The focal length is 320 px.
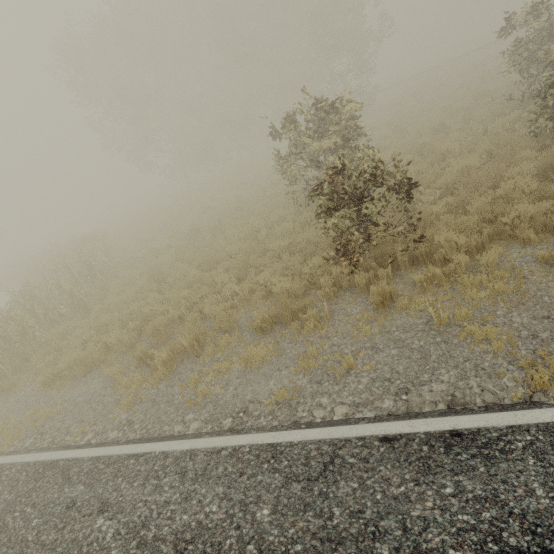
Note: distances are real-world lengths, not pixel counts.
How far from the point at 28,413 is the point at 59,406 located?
768 millimetres

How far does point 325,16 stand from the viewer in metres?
26.7

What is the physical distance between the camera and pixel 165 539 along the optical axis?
11.1 feet

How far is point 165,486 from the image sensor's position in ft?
13.1

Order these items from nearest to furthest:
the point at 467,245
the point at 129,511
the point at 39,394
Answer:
the point at 129,511, the point at 467,245, the point at 39,394

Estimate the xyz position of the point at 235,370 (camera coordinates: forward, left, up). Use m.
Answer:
(5.81, 0.78, -1.73)

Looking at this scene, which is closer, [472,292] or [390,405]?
[390,405]

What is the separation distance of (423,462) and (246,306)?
17.5 feet

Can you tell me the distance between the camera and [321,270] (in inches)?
294

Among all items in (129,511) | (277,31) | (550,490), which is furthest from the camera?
(277,31)

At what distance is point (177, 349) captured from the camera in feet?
23.1

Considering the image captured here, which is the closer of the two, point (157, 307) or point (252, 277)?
point (252, 277)

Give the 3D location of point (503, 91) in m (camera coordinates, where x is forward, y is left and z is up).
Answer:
(15.42, -10.28, 8.42)

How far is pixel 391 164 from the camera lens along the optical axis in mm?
12742

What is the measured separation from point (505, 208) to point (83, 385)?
32.6 ft

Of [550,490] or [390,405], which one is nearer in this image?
[550,490]

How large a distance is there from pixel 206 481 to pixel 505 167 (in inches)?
360

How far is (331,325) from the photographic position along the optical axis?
593cm

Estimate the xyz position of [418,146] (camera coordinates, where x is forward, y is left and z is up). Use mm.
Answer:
(13385, -5663, 5230)

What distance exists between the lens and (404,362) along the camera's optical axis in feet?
15.1

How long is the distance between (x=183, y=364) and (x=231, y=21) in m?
31.4

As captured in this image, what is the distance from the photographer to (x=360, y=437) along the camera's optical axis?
145 inches
